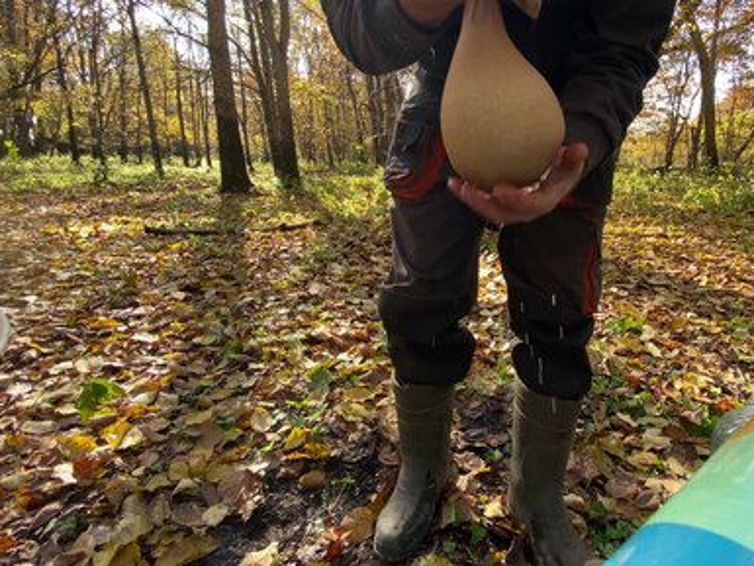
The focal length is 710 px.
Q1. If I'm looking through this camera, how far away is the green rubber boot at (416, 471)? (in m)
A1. About 1.56 meters

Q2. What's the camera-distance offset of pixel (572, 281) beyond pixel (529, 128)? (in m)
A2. About 0.44 meters

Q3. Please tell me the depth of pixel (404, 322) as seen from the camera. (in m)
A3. About 1.41 meters

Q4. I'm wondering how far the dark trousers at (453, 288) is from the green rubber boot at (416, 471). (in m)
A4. About 0.44 meters

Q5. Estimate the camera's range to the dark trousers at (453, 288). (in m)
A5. About 1.39 meters

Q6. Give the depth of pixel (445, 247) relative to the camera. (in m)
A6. About 1.36 meters

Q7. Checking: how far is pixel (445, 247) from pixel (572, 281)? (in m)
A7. About 0.25 meters

